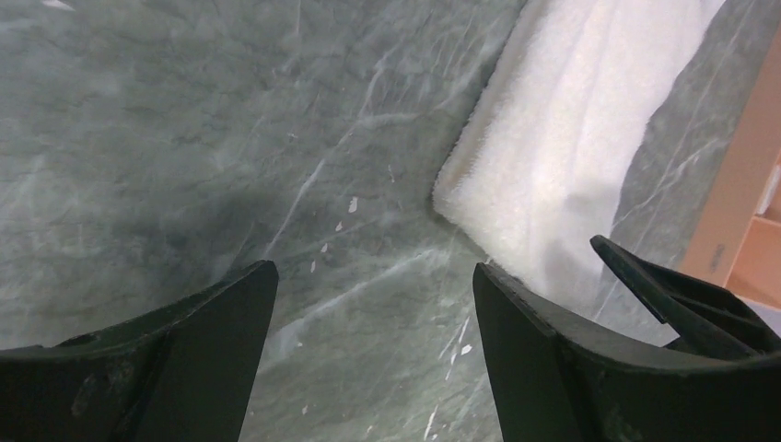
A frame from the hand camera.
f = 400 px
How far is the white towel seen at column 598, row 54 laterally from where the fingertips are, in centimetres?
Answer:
11.4 cm right, approximately.
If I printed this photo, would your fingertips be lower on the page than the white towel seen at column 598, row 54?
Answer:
Yes.
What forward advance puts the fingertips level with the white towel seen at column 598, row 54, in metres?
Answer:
0.118 m from the fingertips.
